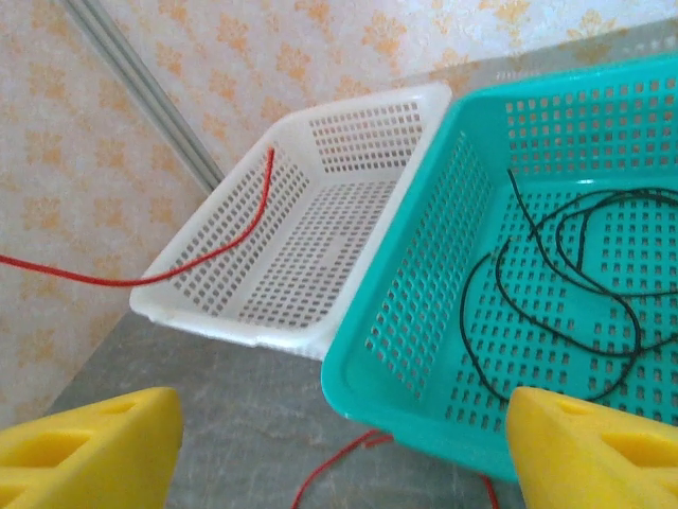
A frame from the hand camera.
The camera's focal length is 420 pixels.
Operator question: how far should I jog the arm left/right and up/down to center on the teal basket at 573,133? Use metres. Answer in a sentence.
You'd go 0.220m right and 0.002m up.
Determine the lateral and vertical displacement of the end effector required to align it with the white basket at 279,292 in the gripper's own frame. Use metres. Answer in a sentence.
The gripper should go 0.075m left and 0.182m down.
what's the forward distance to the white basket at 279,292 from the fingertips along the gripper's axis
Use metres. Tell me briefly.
0.345m.
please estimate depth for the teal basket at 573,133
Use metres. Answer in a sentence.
That's 0.392m.
